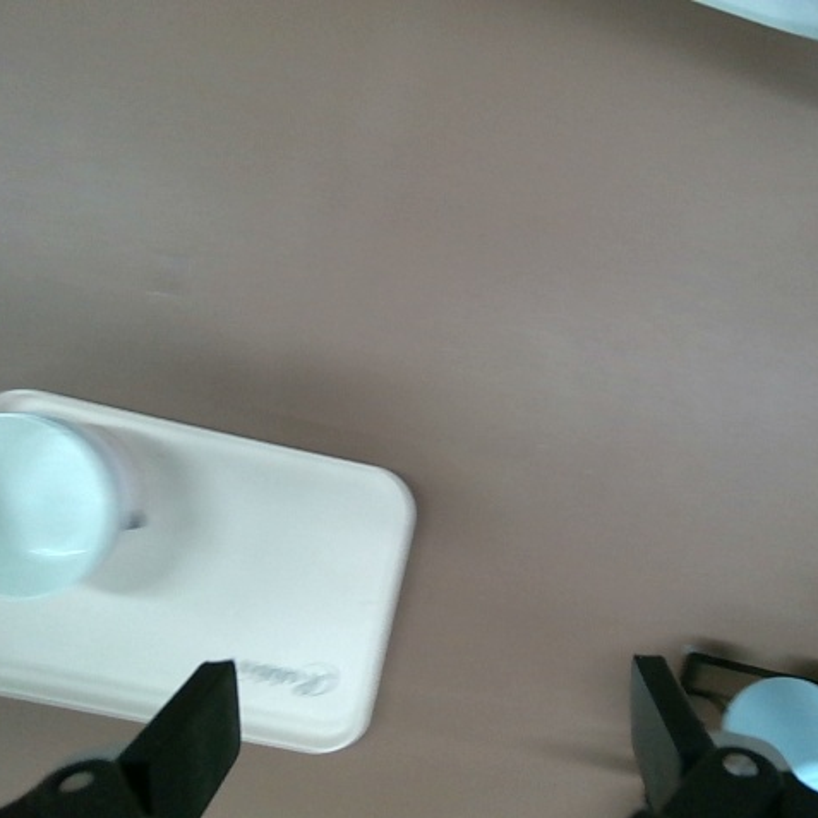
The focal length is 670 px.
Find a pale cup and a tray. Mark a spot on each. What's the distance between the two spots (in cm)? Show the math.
Pale cup: at (19, 501), depth ≈ 45.4 cm
Tray: at (268, 601), depth ≈ 48.5 cm
Difference in the image plane ≈ 17.9 cm
Depth difference = 48.5 - 45.4 = 3.1 cm
Total distance = √(difference in the image plane² + depth difference²) = √(17.9² + 3.1²) = 18.2 cm
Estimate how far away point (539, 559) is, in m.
0.491
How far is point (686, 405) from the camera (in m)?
0.483
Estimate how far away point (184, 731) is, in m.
0.122
